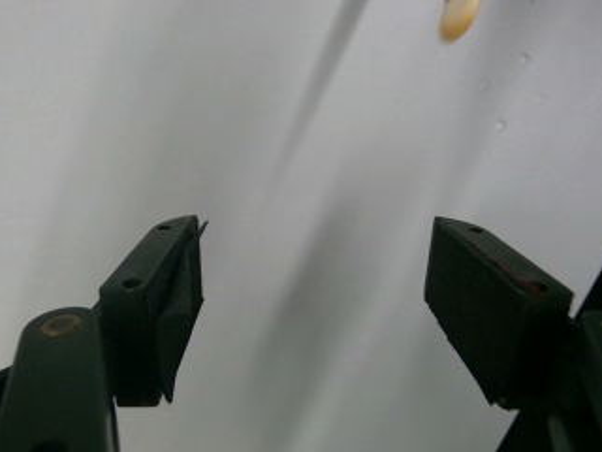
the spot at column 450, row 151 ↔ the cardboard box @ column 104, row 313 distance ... Not in this picture
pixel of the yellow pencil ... No yellow pencil visible
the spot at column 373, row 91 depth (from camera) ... 14.6 cm
